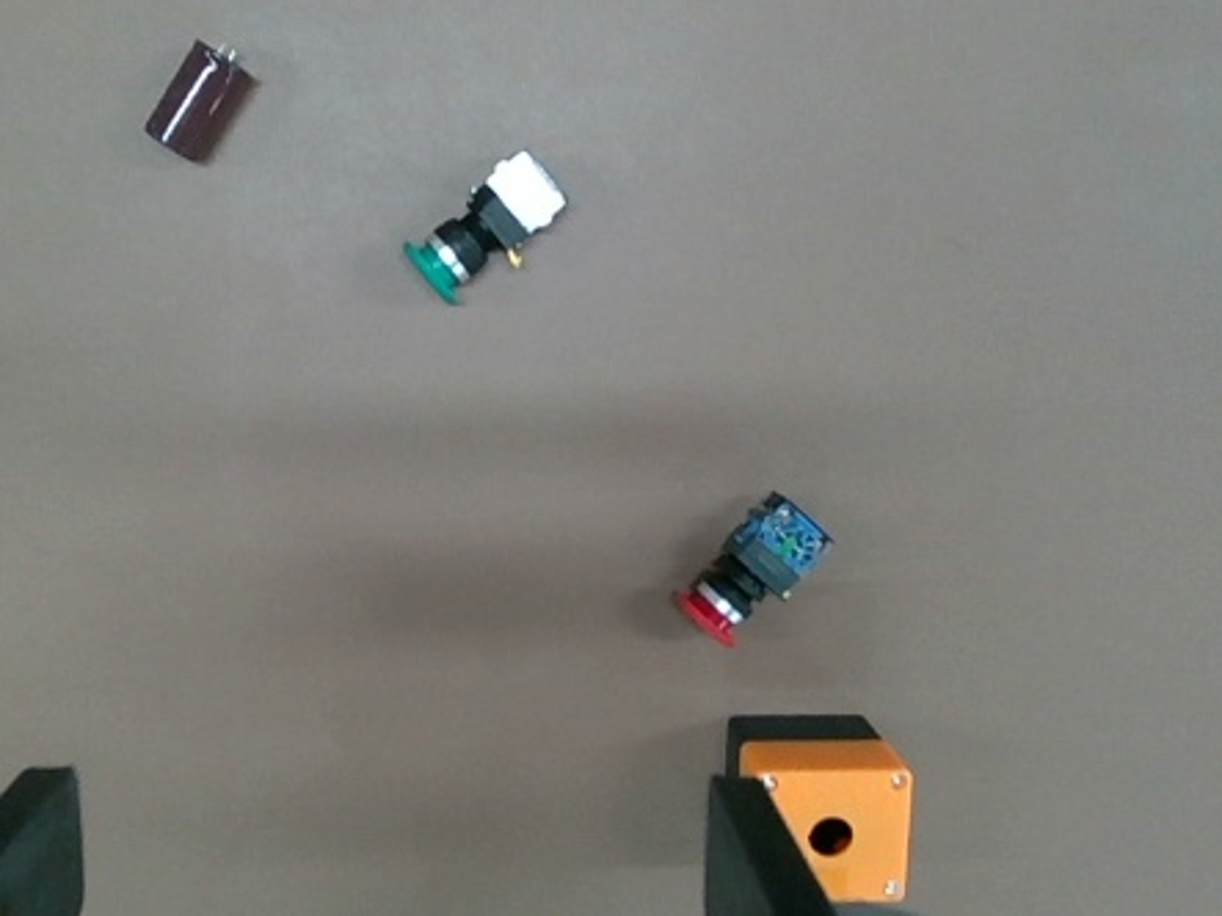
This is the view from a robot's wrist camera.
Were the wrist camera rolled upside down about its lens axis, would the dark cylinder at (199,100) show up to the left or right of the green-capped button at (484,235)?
right
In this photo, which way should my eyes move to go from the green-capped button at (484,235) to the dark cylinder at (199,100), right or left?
left
